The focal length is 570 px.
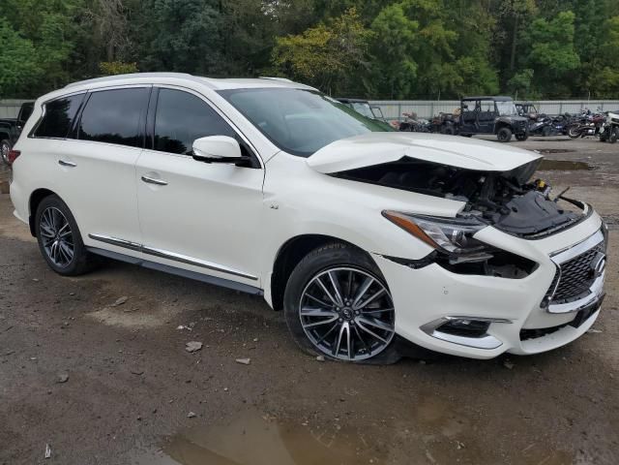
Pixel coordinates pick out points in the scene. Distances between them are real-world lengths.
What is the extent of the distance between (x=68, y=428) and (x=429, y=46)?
48890mm

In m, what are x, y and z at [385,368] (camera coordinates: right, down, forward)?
(0.49, 0.88, 3.68)

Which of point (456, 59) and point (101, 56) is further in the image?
point (456, 59)

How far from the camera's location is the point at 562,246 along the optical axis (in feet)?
10.9

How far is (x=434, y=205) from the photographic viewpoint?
129 inches

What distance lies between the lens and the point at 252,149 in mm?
3938

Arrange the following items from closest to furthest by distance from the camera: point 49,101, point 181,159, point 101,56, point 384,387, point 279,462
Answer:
point 279,462 → point 384,387 → point 181,159 → point 49,101 → point 101,56

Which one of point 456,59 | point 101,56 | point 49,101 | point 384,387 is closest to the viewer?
point 384,387

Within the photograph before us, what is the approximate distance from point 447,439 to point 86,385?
2.23 m

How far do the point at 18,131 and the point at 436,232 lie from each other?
1471 centimetres

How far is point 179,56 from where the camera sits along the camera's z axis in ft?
119

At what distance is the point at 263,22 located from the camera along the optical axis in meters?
40.1

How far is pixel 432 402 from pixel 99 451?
1.86 m

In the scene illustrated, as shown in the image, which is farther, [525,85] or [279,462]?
[525,85]

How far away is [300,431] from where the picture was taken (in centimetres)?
310

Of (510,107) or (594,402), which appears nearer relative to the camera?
(594,402)

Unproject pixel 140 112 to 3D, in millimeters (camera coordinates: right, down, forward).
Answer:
(-1382, -978, 4656)

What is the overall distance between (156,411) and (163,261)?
1516 millimetres

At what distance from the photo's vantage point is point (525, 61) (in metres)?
57.8

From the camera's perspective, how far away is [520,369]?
3650 millimetres

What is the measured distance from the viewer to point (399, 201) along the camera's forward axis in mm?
3355

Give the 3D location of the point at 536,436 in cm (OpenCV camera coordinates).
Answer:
(119, 107, 299)

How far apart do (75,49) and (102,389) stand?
36.8m
